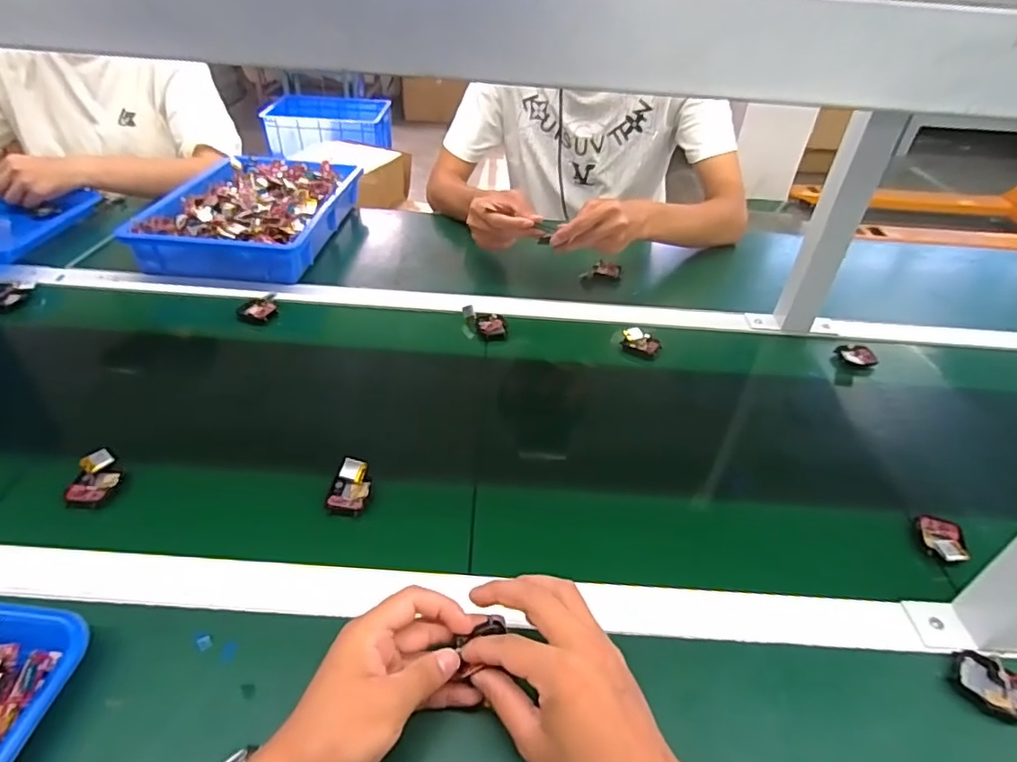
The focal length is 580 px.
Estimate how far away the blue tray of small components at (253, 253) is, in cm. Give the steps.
Opposite edges: (124, 223), (332, 237)
Physical span ~ 32.6 cm
Span in pixels = sqrt((332 - 124)**2 + (237 - 223)**2) = 208 px
Depth = focal length * physical span / span in pixels = 580 * 32.6 / 208 = 90.9 cm
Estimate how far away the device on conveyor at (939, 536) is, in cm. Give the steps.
Opposite edges: (915, 518), (969, 560)
Physical span ~ 6.1 cm
Span in pixels = sqrt((969 - 915)**2 + (560 - 518)**2) = 68 px
Depth = focal length * physical span / span in pixels = 580 * 6.1 / 68 = 52.0 cm
